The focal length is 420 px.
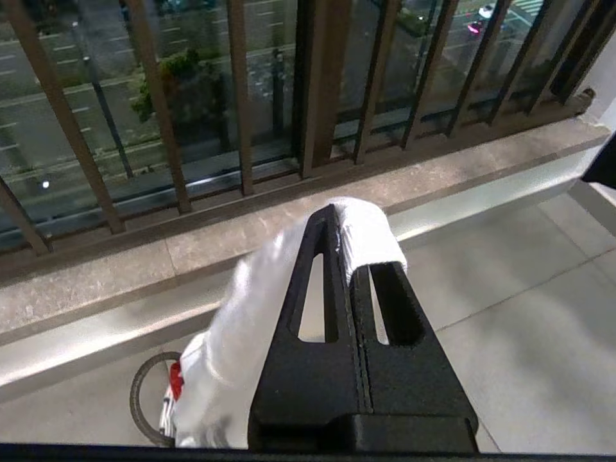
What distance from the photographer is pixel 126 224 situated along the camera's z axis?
774 millimetres

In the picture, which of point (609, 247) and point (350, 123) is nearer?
point (350, 123)

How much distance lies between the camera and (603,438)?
92.4cm

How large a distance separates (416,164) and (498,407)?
1.945ft

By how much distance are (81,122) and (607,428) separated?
1228mm

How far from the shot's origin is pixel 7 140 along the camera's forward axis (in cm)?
58.1

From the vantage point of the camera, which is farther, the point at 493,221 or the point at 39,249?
the point at 493,221

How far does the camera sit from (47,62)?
0.522 m

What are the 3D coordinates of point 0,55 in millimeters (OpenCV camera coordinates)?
(-373, -213, 502)

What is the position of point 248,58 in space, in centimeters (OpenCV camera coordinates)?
(-9.4, -27.5, 66.5)

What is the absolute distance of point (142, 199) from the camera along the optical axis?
0.786 m

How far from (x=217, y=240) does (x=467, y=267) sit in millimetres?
718

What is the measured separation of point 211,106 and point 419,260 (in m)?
0.728

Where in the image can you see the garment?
[227,346]

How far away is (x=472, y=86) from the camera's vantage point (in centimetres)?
89.1

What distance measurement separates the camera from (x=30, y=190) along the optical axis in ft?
2.166

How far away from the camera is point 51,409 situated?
2.871ft
